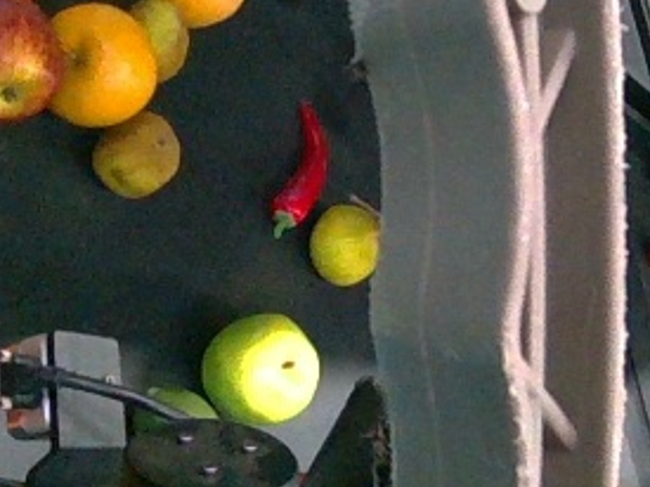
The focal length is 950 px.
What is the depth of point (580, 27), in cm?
6.6
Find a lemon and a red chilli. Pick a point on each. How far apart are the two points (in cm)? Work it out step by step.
Lemon: pixel (343, 242), depth ≈ 80.1 cm
Red chilli: pixel (296, 199), depth ≈ 80.1 cm
Gap in the image plane ≈ 5.4 cm
Depth gap = 80.1 - 80.1 = 0.0 cm
Total distance = √(gap in the image plane² + depth gap²) = √(5.4² + 0.0²) = 5.4 cm
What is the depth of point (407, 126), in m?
0.07
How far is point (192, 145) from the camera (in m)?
0.74
